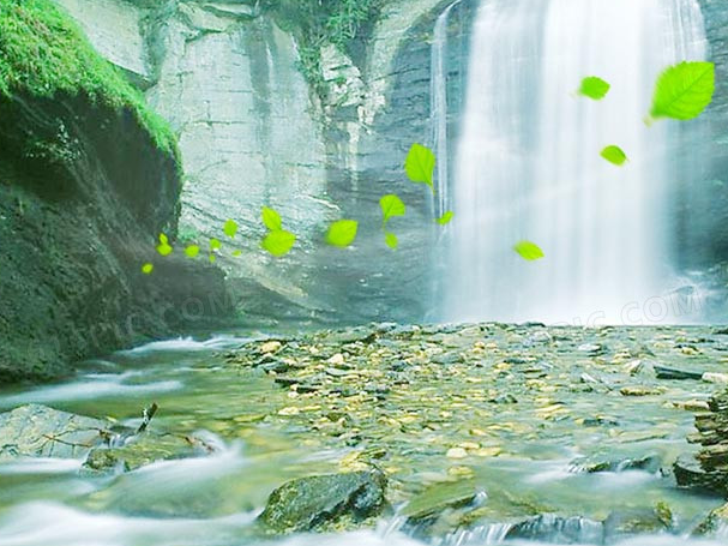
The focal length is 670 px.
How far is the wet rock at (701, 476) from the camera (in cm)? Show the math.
Edge pixels: (672, 469), (724, 482)
Physical size ≈ 18.6 cm
Size in the image = √((724 - 672)² + (482 - 469)²) = 54 px
Depth = focal length · physical size / size in the image = 670 · 18.6 / 54 = 230.8 cm
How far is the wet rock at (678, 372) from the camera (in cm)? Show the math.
Edge pixels: (653, 371), (703, 379)
Physical size ≈ 35.8 cm
Size in the image = √((703 - 653)² + (379 - 371)²) = 51 px
Depth = focal length · physical size / size in the image = 670 · 35.8 / 51 = 470.3 cm
